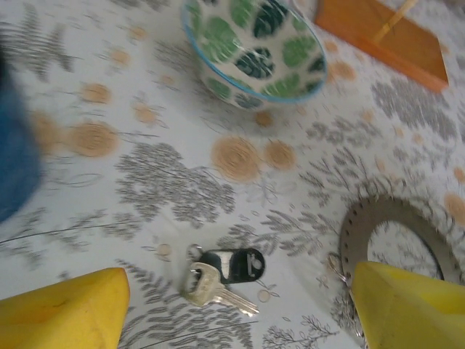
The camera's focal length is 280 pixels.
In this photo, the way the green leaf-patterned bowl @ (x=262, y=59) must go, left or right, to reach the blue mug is left.
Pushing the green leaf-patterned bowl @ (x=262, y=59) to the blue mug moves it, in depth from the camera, closer
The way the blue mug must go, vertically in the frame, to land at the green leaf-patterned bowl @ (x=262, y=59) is up.
